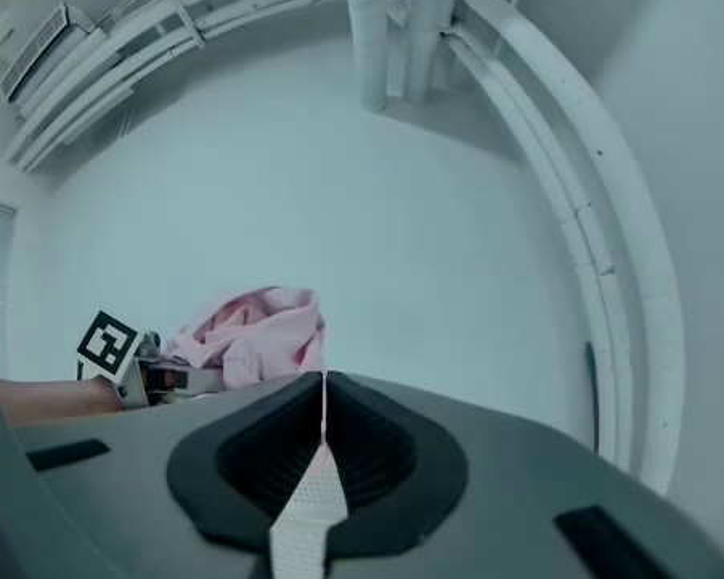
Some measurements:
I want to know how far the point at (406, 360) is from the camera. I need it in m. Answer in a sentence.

The z-distance from the camera to the point at (406, 360) is 0.801 m.

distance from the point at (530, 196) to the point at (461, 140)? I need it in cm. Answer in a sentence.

The point at (530, 196) and the point at (461, 140) are 36.0 cm apart.

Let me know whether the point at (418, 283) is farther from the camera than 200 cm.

No.

